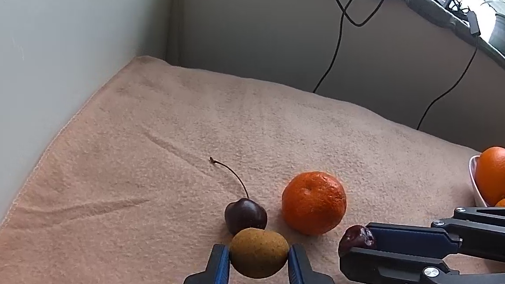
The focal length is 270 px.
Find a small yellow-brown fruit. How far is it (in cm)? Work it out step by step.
Location: (258, 252)
Endpoints: (252, 278), (263, 230)
Size in the image = √((263 - 252)² + (278 - 230)²) = 49 px
Actual size ≈ 2.3 cm
Distance from the camera = focal length · actual size / size in the image = 270 · 2.3 / 49 = 12.7 cm
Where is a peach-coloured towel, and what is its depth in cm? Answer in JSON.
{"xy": [118, 212], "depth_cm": 14.6}
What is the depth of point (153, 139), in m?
0.20
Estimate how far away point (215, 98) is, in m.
0.26
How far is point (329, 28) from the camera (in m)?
0.37
